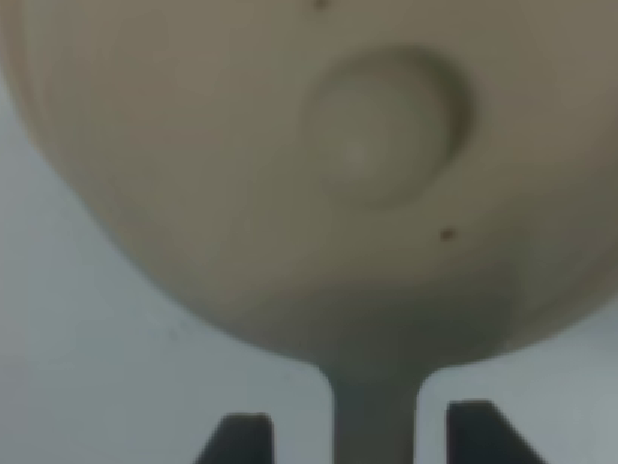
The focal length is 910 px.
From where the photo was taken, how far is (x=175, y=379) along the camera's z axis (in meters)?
0.188

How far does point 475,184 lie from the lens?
0.160 meters

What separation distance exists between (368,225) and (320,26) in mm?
36

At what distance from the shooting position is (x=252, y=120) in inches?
6.06

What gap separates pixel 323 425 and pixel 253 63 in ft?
0.267

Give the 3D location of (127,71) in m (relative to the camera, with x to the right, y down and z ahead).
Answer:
(-0.030, -0.027, 0.151)

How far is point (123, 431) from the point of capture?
0.636 ft

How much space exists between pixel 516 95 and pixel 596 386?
0.065m

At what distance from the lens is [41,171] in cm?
16.9

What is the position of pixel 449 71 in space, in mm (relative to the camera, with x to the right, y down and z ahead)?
(24, -27, 153)

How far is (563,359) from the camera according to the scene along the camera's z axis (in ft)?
0.594

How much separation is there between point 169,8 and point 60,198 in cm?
4.6

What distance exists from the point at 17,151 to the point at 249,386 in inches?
2.57

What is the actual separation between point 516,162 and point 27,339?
10.2 cm

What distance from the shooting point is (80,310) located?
0.182 metres

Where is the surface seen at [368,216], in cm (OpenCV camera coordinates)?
(1.1, -0.3, 16.1)

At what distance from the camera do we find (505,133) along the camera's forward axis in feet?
0.514

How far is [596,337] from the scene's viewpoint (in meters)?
0.179
